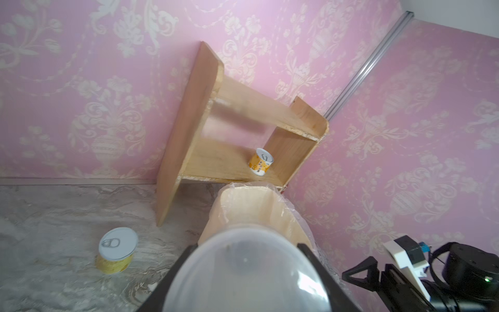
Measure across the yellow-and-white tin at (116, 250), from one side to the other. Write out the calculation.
Actual size ≈ 7.5 cm
Edges: (99, 244), (132, 256)
Apparent size = √((132 - 99)² + (256 - 244)²) = 35 px
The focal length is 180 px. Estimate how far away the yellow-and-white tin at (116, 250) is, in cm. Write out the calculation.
Depth = focal length · actual size / apparent size = 180 · 7.5 / 35 = 38.6 cm
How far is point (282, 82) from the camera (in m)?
0.680
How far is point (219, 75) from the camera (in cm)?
33.8
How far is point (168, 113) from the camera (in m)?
0.549
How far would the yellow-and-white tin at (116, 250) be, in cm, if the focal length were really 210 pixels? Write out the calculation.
Depth = focal length · actual size / apparent size = 210 · 7.5 / 35 = 45.0 cm
